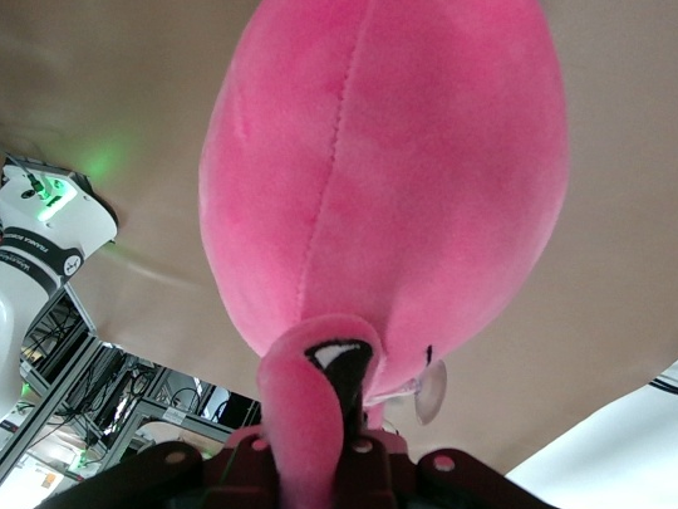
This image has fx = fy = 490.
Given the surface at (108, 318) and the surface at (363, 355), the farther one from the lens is the surface at (108, 318).
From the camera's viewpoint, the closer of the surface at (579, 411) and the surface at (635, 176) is the surface at (635, 176).
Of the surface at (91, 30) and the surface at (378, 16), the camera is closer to the surface at (378, 16).
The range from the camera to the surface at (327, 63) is 0.150 m.
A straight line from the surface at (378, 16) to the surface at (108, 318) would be 1.378 m long.
